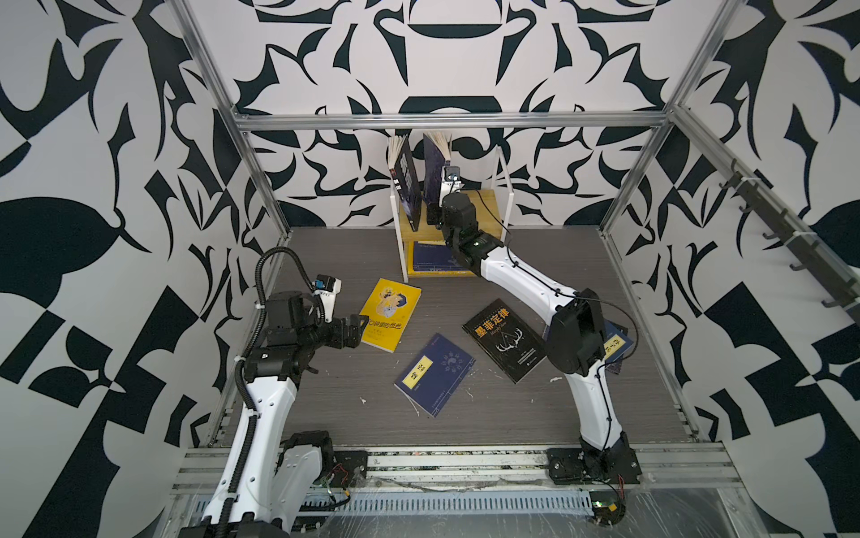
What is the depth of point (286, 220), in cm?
126.1
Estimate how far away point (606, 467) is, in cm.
65.2
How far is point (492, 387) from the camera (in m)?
0.887
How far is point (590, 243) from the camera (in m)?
1.250
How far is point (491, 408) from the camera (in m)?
0.848
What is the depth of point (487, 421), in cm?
82.8
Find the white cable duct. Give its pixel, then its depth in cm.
(546, 503), 71.6 cm
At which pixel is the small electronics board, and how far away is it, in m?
(608, 508), 0.714 m
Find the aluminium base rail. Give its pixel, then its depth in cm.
(694, 467), 77.4 cm
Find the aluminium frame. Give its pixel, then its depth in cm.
(675, 119), 90.7 cm
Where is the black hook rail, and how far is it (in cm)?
(757, 201), 66.4 cm
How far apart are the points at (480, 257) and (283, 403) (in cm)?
41.5
